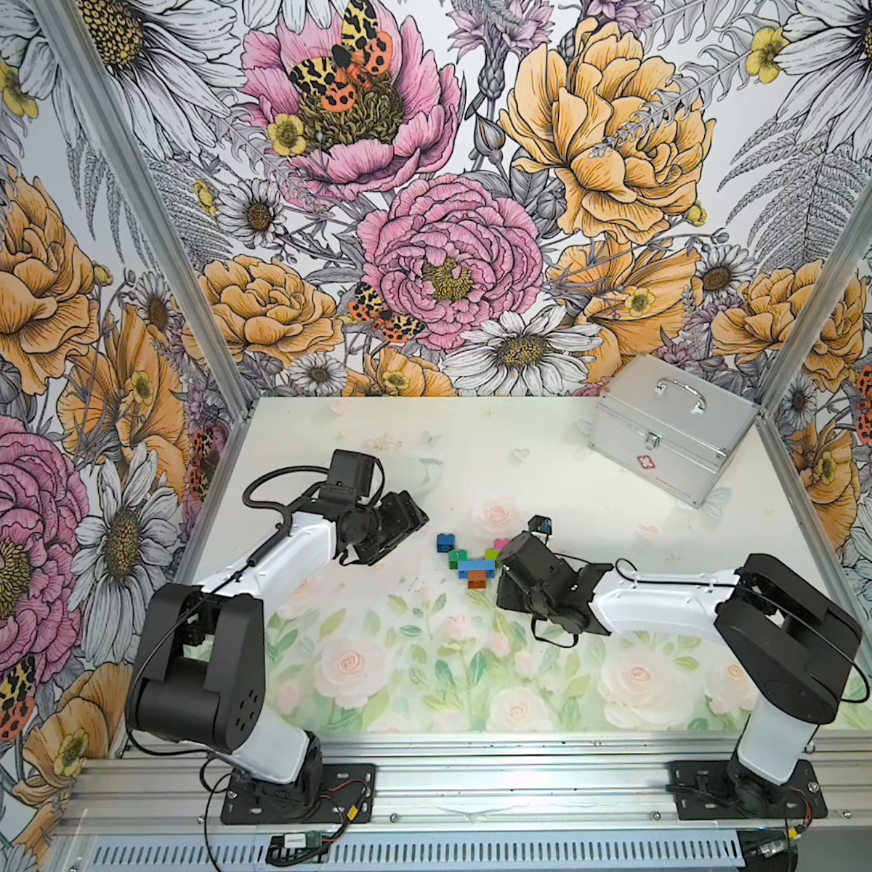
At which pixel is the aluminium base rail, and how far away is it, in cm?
(94, 777), 79.7 cm
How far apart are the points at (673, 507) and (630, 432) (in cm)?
17.2
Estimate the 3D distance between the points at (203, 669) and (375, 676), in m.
0.45
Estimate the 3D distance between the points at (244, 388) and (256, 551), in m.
0.79
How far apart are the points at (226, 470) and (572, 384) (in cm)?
78.1
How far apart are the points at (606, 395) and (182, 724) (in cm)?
83.0
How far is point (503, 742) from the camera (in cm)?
82.2
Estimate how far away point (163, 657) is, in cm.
43.9
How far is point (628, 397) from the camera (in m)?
1.04
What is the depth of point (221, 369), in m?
1.17
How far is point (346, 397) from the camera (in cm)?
127.1
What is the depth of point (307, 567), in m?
0.60
